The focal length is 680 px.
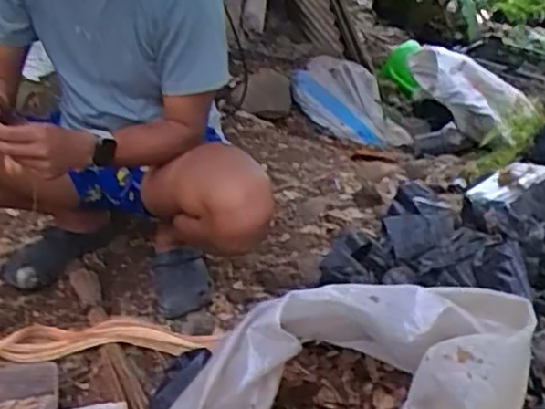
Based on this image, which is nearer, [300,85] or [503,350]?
[503,350]

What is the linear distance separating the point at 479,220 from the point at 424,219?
0.329 ft

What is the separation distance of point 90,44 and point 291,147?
92.8 cm

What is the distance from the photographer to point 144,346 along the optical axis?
3.822 ft

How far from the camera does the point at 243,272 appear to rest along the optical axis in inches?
53.23

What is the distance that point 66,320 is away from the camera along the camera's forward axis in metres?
1.230

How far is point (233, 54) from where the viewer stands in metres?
2.466

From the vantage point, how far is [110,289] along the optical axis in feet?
4.360

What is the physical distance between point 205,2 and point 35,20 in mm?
367

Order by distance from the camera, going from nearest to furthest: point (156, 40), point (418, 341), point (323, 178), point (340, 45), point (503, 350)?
point (503, 350), point (418, 341), point (156, 40), point (323, 178), point (340, 45)

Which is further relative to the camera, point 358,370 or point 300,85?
point 300,85

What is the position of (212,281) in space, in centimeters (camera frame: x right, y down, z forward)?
(-11.7, 15.0, 132.3)

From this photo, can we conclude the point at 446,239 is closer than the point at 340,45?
Yes

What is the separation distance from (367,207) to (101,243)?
596 millimetres

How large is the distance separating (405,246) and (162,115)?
497 millimetres

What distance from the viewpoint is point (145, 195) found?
123.9 cm

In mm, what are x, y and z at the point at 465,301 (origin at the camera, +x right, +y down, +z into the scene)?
(215, 109, 769)

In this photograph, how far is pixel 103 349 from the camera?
114.7cm

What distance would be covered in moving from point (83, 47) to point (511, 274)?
80.9cm

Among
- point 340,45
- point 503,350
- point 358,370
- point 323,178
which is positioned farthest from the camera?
point 340,45

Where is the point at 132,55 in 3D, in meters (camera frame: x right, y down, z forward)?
(-0.240, -0.257, 1.166)

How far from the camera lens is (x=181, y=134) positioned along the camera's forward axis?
1175mm

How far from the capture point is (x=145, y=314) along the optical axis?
1250 mm
